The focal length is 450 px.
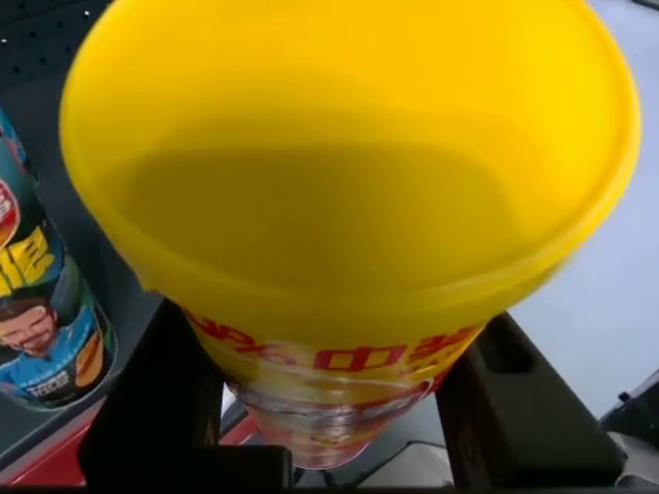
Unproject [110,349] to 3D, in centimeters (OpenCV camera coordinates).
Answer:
(-12.7, 6.0, 24.8)

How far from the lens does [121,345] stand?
0.892ft

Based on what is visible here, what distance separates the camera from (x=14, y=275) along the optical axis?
14.8 centimetres

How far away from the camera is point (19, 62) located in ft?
1.22

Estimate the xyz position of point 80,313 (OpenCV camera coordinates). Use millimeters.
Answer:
(-117, 31, 200)

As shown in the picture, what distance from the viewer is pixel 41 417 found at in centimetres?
23.8

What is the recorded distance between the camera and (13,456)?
0.740 ft

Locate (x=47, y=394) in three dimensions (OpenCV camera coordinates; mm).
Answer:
(-139, 73, 207)

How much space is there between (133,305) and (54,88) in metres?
0.24

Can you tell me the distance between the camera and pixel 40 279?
0.529 ft

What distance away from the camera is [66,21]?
15.12 inches

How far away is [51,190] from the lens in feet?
1.07

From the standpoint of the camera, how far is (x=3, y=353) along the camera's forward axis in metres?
0.17
